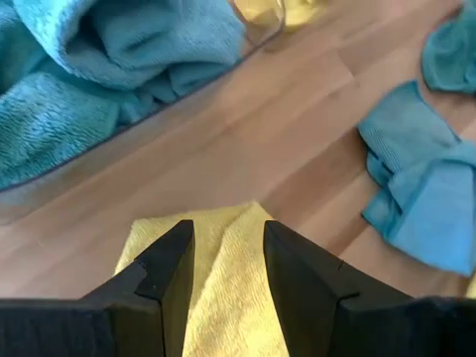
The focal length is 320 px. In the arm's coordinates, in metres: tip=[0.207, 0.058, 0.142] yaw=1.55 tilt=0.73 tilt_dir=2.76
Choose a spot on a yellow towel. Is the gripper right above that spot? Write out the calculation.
Yellow towel: at (233, 328)
Where the gripper would land: (159, 267)
Error right in the image ≈ 0.051 m
Error up in the image ≈ -0.044 m
Image right, in the arm's axes = (cos(yaw), sin(yaw)) = (cos(1.55), sin(1.55)) = (0.021, 1.000)
Image up, in the arm's axes = (-sin(yaw), cos(yaw)) = (-1.000, 0.021)
Move = error right × image right + error up × image up = 0.051 × (0.021, 1.000) + (-0.044) × (-1.000, 0.021) = (0.045, 0.050) m
Target = tip + move = (0.207, 0.058) + (0.045, 0.050) = (0.252, 0.108) m
Distance to move = √(0.045² + 0.050²) = 0.067 m
Lined up (within 0.02 m)? 0.067 ≥ 0.02, so no
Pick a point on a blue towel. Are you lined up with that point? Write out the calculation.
Blue towel: at (440, 178)
Where the gripper would land: (159, 267)
Error right in the image ≈ 0.265 m
Error up in the image ≈ 0.084 m
Image right, in the arm's axes = (cos(yaw), sin(yaw)) = (cos(1.55), sin(1.55)) = (0.021, 1.000)
Image up, in the arm's axes = (-sin(yaw), cos(yaw)) = (-1.000, 0.021)
Move = error right × image right + error up × image up = 0.265 × (0.021, 1.000) + 0.084 × (-1.000, 0.021) = (-0.078, 0.267) m
Target = tip + move = (0.207, 0.058) + (-0.078, 0.267) = (0.129, 0.325) m
Distance to move = √((-0.078)² + 0.267²) = 0.278 m
Lined up (within 0.02 m)? 0.278 ≥ 0.02, so no
